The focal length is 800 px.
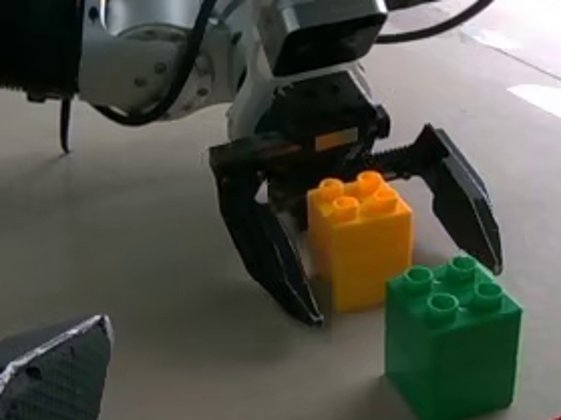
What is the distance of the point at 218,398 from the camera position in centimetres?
25.6

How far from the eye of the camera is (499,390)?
0.24 meters

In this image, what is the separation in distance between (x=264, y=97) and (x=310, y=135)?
0.090 ft

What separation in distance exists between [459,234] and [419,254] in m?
0.02

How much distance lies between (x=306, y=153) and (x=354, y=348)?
7.9cm

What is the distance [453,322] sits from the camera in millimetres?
229

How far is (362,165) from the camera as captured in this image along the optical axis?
322 mm

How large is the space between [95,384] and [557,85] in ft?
1.45

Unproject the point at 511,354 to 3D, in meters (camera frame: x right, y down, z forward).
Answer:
(0.070, 0.044, 0.236)

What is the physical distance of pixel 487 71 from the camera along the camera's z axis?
507mm

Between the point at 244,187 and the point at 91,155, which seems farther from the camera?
the point at 91,155

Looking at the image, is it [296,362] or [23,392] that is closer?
[23,392]

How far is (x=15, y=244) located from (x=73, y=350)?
0.27 m

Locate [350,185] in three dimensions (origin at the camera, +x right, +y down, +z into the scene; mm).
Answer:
(27, -9, 300)

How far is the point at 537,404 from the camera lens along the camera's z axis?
9.63 inches

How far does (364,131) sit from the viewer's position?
309mm

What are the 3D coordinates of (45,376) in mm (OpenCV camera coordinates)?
(-24, 17, 82)

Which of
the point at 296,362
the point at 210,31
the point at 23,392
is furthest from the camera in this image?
the point at 210,31

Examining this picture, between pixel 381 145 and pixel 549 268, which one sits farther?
pixel 381 145

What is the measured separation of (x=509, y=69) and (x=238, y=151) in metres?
0.27

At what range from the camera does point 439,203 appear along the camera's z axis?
0.32 metres

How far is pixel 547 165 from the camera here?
0.39 meters

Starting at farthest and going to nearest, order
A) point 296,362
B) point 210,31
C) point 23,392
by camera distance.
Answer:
point 210,31
point 296,362
point 23,392
